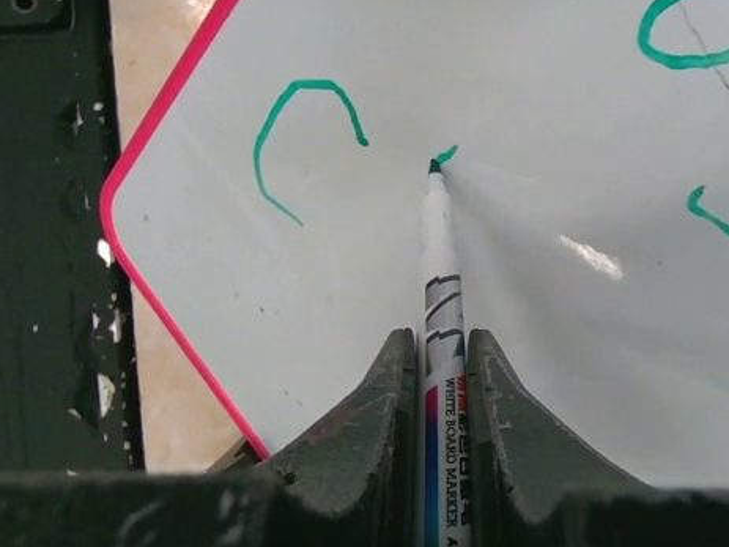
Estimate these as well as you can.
### Please compute the straight-line distance between the surface at <194, 70> and the surface at <210, 92>. Use centimetres.
0.8 cm

### How far from the surface at <225, 398> is the surface at <543, 111> in centimetres?
18.1 cm

### How far is the surface at <225, 398> from where the picture was taken in centimetres?
28.4 cm

### How much distance separates the camera from the surface at <22, 259> in centimetres?
31.1 cm

### i need the depth for the surface at <510, 450>
Use centimetres.
8.1 cm

### distance camera the surface at <194, 70>
Use centimetres.
22.2 cm

